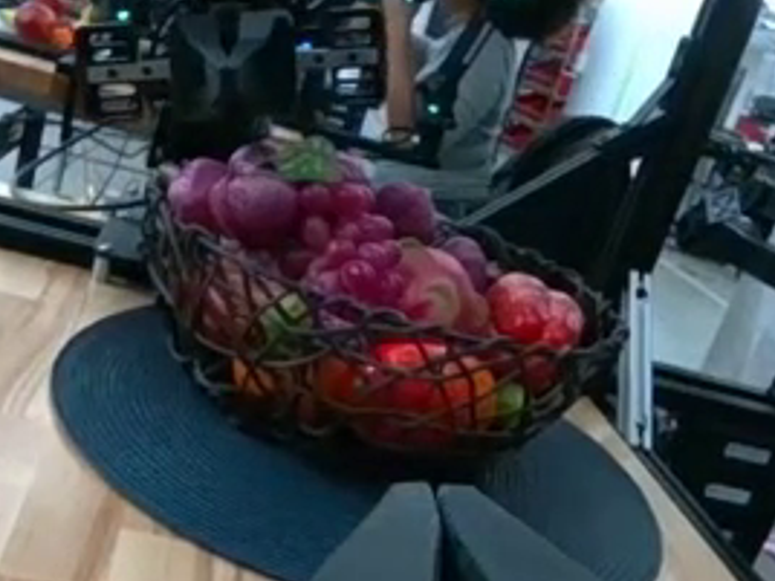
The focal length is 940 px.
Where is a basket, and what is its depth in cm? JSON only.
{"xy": [348, 380], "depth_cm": 49.7}
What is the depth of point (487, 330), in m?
0.559
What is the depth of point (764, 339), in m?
2.991
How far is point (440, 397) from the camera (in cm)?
50.7
